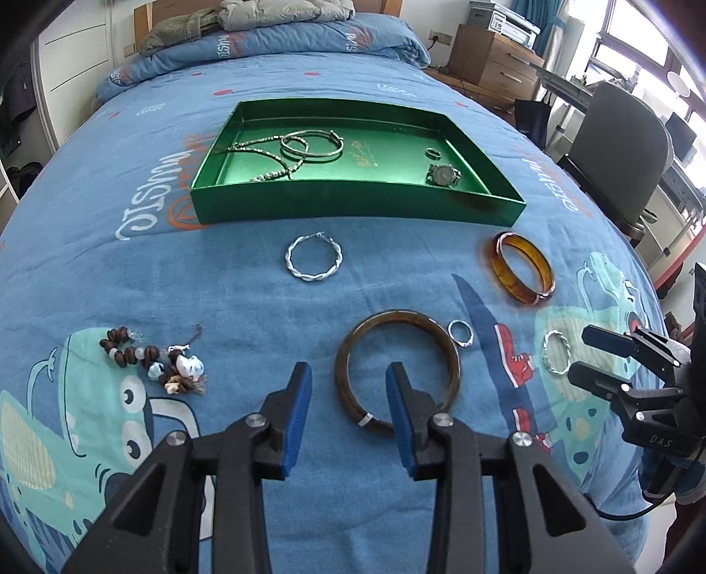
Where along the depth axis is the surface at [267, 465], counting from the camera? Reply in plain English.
6.1 centimetres, roughly.

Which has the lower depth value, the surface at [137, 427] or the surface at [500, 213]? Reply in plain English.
That's the surface at [137, 427].

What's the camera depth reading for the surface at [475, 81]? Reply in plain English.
113.0 centimetres, roughly.

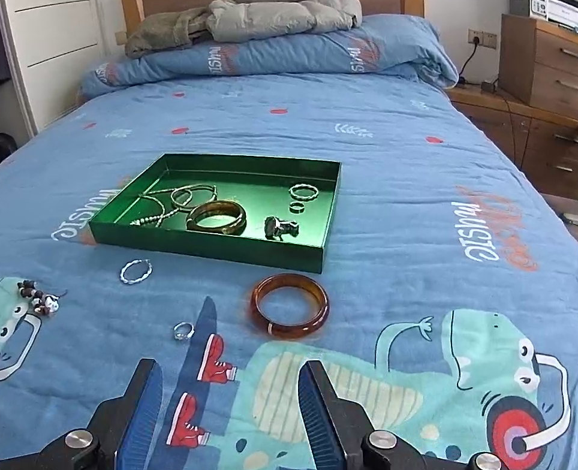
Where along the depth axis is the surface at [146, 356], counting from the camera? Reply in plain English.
30.3 centimetres, roughly.

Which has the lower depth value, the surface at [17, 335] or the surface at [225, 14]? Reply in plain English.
That's the surface at [17, 335].

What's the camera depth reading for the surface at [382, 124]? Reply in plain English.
81.9 centimetres, roughly.

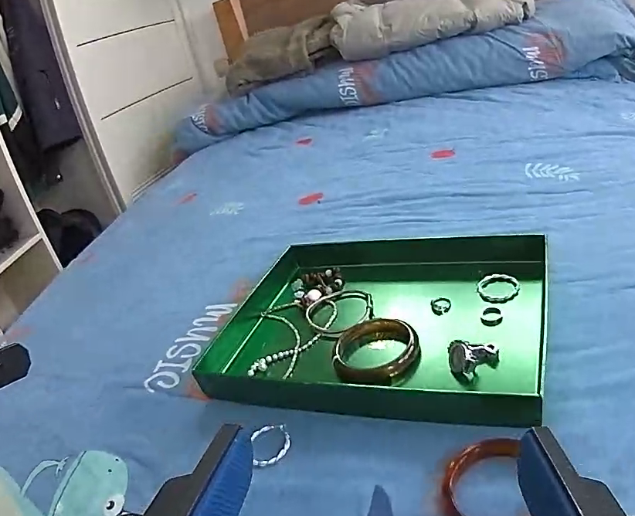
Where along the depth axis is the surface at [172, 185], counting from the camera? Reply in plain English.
123.1 centimetres, roughly.

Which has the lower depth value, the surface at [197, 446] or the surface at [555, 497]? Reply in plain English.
That's the surface at [555, 497].

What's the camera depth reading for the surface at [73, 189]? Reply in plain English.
168.5 centimetres, roughly.

